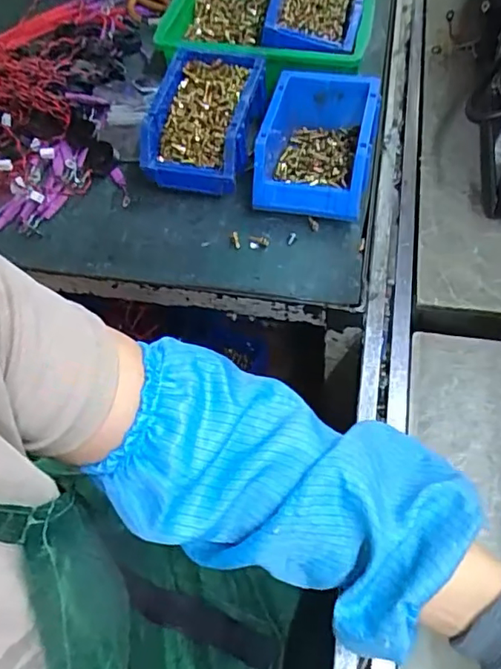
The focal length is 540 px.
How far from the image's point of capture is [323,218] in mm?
529

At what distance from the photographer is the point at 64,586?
0.252 meters

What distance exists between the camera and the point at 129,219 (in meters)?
0.571

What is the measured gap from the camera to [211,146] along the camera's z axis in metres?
0.550

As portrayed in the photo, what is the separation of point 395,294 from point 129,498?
326 mm

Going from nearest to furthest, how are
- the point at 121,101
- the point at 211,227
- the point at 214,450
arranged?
the point at 214,450
the point at 211,227
the point at 121,101

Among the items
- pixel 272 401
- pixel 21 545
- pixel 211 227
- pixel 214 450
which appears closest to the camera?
pixel 21 545

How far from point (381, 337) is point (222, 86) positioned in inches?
12.82

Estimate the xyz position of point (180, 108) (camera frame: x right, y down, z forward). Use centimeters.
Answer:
(-7.4, -24.1, 55.9)

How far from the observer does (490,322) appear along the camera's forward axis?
19.80 inches

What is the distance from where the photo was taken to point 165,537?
1.006 ft

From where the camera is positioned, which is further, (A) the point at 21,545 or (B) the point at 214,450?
(B) the point at 214,450

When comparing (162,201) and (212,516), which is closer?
(212,516)

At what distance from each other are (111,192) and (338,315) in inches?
11.36

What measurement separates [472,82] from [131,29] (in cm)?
46.5

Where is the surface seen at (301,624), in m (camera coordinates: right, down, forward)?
(0.065, 0.357, 0.714)

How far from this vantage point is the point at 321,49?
57.5cm

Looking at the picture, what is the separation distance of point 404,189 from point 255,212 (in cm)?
17.4

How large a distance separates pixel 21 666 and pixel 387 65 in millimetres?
748

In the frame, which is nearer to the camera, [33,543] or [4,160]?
[33,543]

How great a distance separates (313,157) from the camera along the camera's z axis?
0.562m

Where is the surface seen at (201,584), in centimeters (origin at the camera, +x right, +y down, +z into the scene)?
(-4.1, 21.1, 49.2)

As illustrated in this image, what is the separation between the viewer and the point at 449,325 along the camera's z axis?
514 mm
